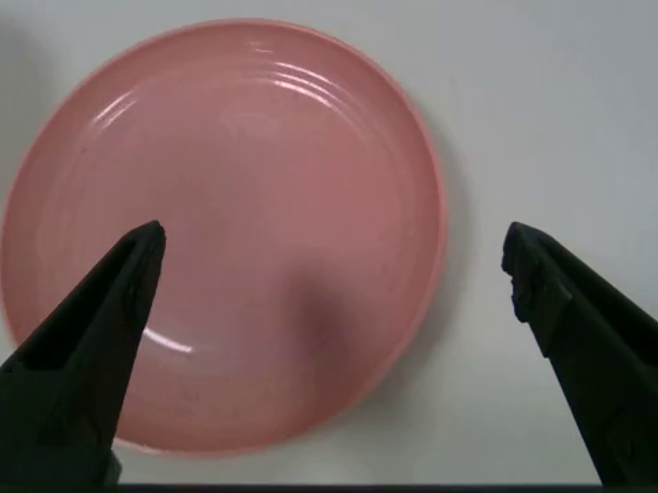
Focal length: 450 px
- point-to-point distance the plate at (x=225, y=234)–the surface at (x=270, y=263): 0.9 inches
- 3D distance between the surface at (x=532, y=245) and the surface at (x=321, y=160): 3.6 inches
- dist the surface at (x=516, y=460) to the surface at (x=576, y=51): 6.4 inches
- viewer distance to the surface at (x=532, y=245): 4.5 inches
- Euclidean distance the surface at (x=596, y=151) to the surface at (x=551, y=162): 0.7 inches
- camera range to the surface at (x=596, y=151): 6.9 inches
